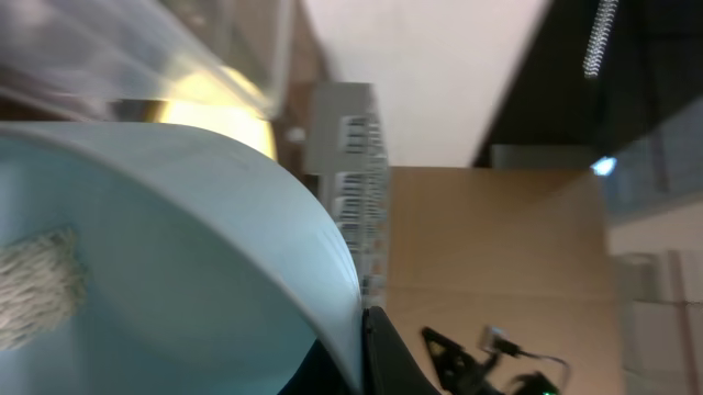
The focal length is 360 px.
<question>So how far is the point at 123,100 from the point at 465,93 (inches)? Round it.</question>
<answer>27in</answer>
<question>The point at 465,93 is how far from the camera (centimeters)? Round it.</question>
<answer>76cm</answer>
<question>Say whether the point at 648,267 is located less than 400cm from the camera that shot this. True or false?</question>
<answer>true</answer>
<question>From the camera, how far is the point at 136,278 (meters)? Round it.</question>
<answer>0.13m</answer>
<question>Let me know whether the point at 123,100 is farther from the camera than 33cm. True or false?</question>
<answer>false</answer>
